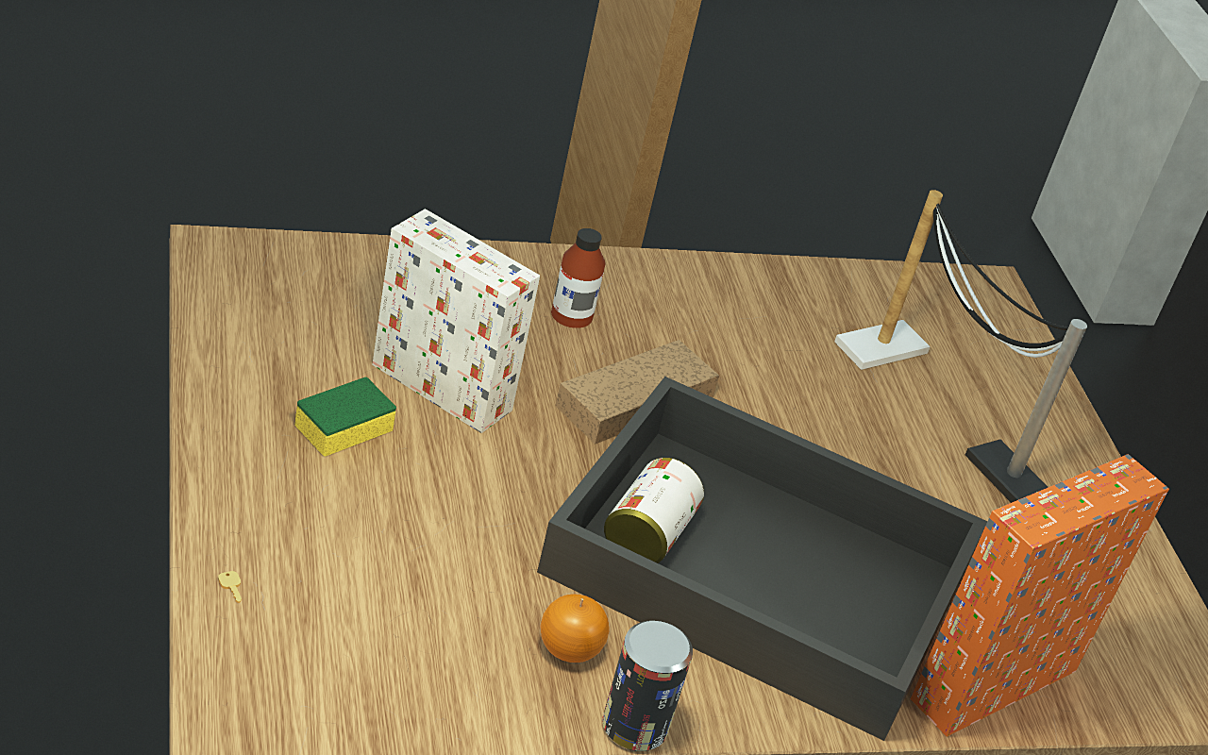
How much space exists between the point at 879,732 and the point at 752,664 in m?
0.144

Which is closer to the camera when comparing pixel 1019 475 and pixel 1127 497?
pixel 1127 497

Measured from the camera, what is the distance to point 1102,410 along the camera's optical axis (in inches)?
154.12

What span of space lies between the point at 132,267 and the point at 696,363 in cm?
178.0

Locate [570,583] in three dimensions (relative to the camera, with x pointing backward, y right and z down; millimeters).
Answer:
(-1960, -35, 217)

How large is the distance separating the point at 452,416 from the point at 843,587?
0.485m

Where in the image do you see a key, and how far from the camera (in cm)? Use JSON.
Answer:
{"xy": [230, 583], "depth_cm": 187.5}

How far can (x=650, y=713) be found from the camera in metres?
1.770

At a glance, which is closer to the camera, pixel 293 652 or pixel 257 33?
pixel 293 652

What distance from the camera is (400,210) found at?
3997 millimetres

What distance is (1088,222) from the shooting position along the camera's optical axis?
419.5 centimetres

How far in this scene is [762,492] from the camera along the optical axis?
7.012 ft

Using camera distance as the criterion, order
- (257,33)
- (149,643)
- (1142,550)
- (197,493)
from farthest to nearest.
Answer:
(257,33), (149,643), (1142,550), (197,493)

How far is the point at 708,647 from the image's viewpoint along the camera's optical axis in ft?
6.300

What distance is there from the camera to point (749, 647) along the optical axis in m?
1.895

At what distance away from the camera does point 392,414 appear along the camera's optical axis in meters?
2.083

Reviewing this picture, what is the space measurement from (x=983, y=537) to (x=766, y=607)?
29.8 centimetres

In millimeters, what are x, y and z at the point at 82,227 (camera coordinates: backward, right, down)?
(-3743, -1049, -301)
